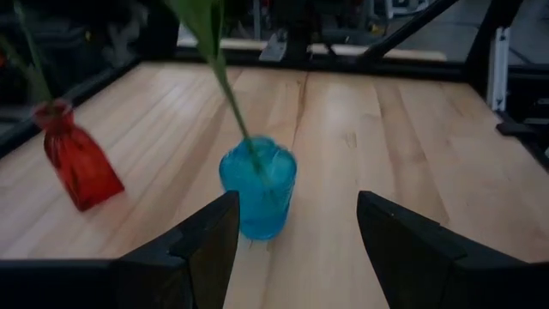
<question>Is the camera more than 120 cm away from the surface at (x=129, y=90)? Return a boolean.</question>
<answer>False</answer>
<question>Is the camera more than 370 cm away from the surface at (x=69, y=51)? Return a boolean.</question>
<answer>False</answer>
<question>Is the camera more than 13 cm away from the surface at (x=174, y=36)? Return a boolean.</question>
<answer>True</answer>
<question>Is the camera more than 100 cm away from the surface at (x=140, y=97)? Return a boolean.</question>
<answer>False</answer>
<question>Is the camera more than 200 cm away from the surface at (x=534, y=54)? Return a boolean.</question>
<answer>True</answer>
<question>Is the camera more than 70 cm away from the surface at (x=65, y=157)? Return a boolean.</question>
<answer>False</answer>
